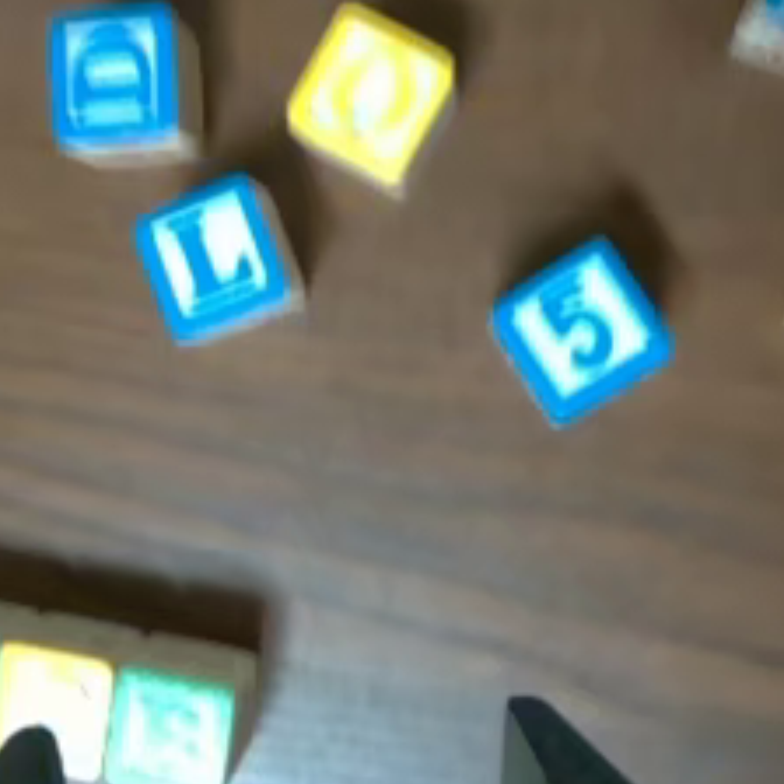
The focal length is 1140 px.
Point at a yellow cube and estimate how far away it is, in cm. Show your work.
Position in the image: (376, 92)
Opposite edges: (337, 163), (409, 31)
Apparent size = sqrt((409 - 337)^2 + (163 - 31)^2) = 150 px
Real size: about 3.3 cm
Distance = focal length * real size / apparent size = 1140 * 3.3 / 150 = 25.1 cm
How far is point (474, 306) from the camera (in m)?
0.284
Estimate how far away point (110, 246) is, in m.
0.302
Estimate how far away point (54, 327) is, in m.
0.307
